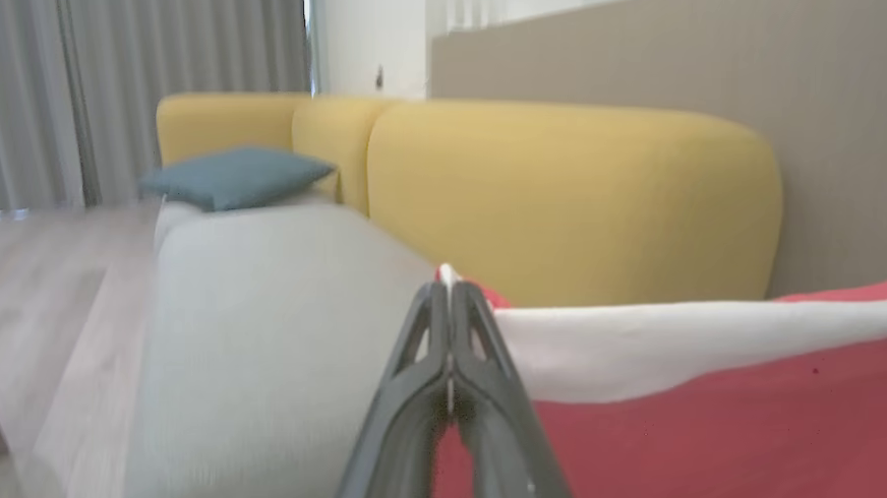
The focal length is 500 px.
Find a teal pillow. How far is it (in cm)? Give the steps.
Location: (244, 178)
Opposite edges: (145, 190), (332, 166)
Apparent span = √((332 − 145)² + (190 − 166)²) = 189 px
Actual span ≈ 60.3 cm
Distance = focal length × actual span ÷ apparent span = 500 × 60.3 ÷ 189 = 159.5 cm
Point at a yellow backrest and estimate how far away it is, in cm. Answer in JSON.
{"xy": [583, 203], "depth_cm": 70.9}
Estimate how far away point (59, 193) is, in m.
2.99
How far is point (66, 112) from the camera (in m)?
2.88
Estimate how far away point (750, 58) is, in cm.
78.1
